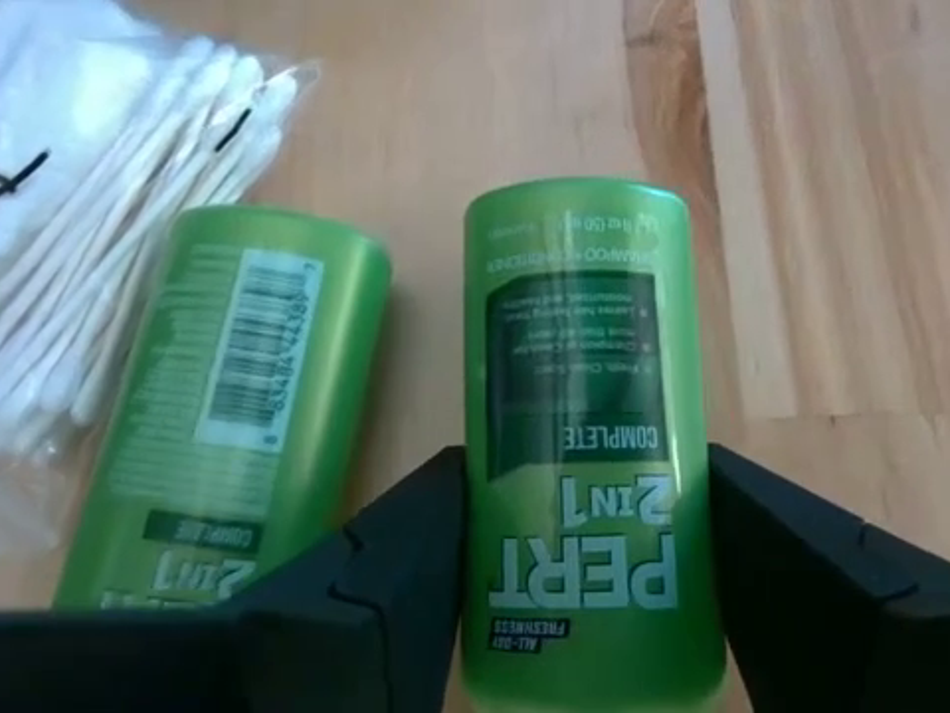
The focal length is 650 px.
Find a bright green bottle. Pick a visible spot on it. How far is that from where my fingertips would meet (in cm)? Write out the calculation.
Where the fingertips would meet: at (593, 466), depth ≈ 10.9 cm
Bright green bottle: at (592, 636), depth ≈ 8.3 cm
Ahead = object depth - fingertip depth = 8.3 - 10.9 = -2.6 cm
Right of the fingertips ≈ -0.3 cm
Down from the fingertips ≈ 1.8 cm
Total distance = √(ahead² + right² + down²) = √((-2.6)² + (-0.3)² + 1.8²) = 3.2 cm
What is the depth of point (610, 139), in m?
0.130
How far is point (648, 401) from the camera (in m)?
0.091
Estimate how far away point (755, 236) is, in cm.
12.3
